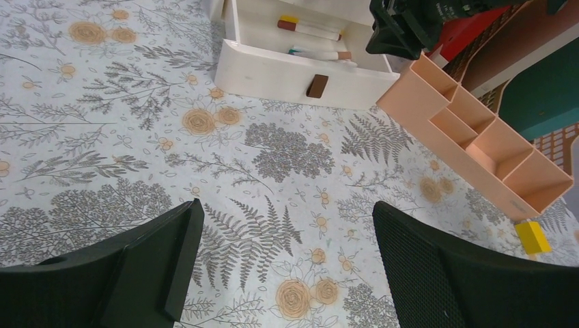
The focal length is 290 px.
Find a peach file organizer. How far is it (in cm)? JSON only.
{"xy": [495, 160], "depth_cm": 52.4}
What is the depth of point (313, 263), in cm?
34.1
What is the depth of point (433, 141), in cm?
50.1
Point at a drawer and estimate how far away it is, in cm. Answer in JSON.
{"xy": [264, 73], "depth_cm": 38.3}
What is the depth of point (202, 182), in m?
0.336
